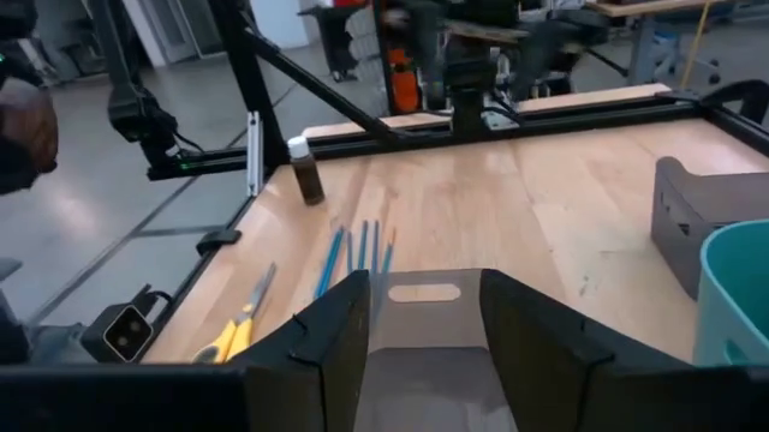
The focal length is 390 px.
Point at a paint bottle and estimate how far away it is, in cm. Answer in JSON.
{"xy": [303, 161], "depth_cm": 54.8}
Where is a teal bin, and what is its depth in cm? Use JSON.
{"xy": [733, 322], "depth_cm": 18.4}
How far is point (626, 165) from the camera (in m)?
0.531
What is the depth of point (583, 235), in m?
0.426
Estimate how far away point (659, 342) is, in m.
0.305
